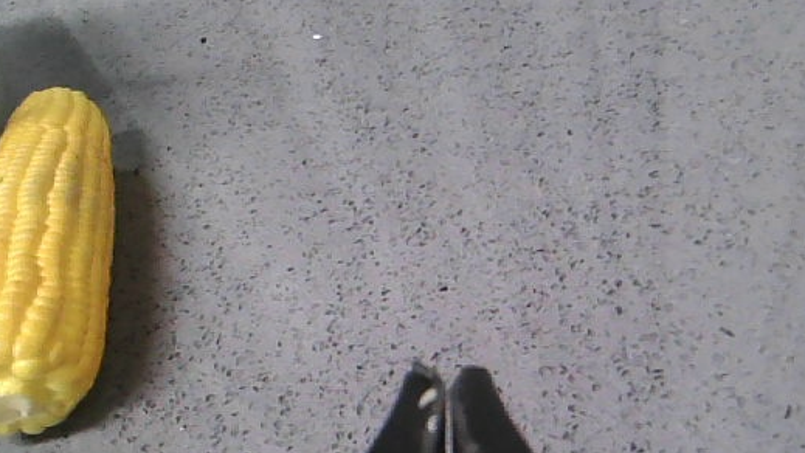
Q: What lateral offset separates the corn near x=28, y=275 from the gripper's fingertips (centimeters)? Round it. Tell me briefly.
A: About 13 cm to the left, I think.
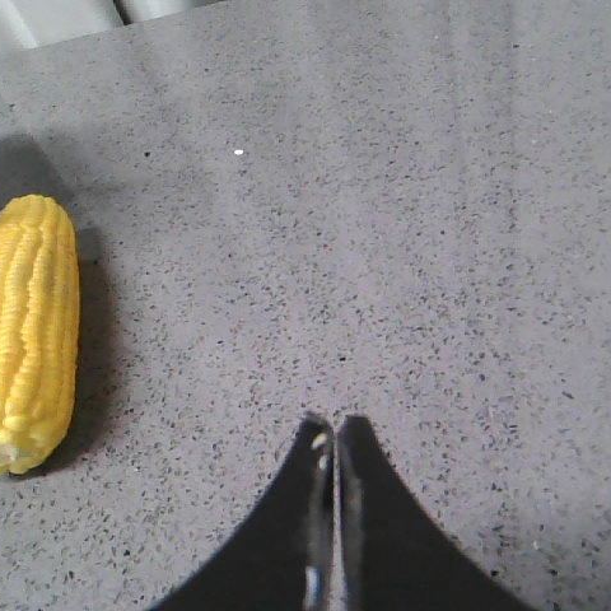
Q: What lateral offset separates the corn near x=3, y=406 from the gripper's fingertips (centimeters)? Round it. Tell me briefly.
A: About 12 cm to the left, I think.
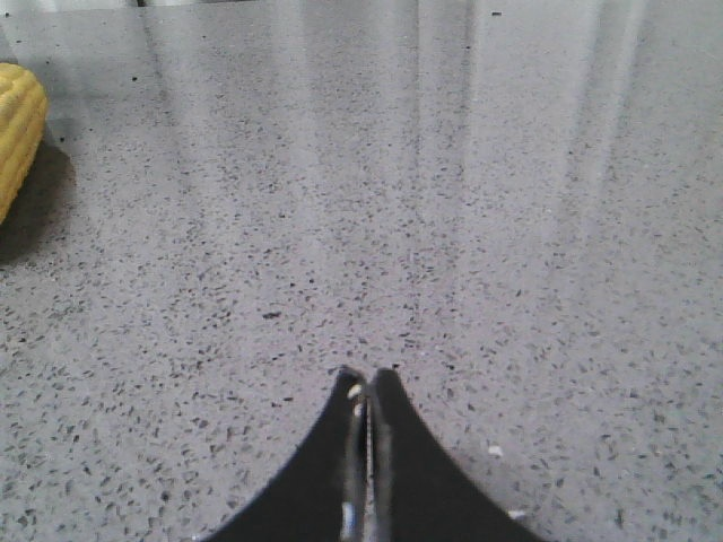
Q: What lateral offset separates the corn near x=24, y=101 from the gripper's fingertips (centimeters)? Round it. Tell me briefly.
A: About 17 cm to the left, I think.
